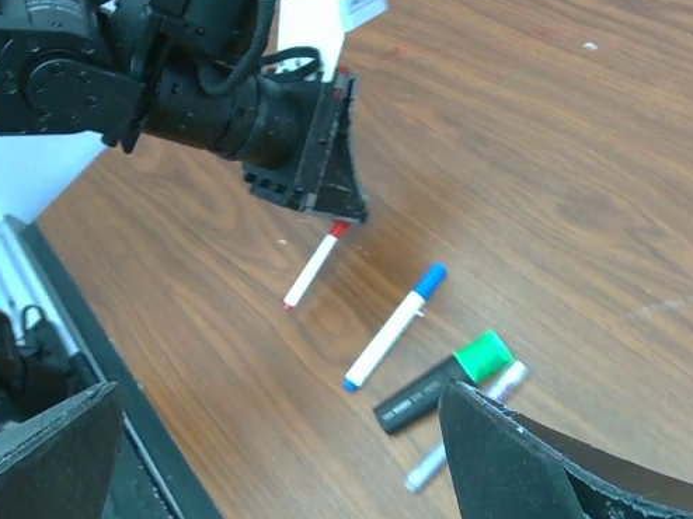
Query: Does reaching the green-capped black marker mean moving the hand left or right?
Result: Right.
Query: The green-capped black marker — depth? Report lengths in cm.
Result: 39.1 cm.
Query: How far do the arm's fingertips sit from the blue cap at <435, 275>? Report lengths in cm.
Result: 31.7 cm.
